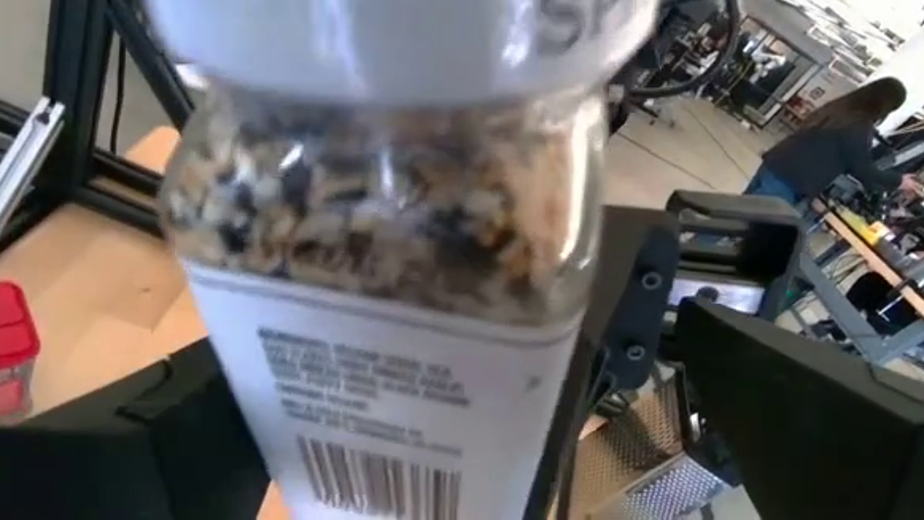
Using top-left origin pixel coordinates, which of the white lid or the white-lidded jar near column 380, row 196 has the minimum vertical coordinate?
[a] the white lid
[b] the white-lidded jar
[a] the white lid
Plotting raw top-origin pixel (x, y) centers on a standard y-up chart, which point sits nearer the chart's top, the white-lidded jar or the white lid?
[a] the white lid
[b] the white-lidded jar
[b] the white-lidded jar
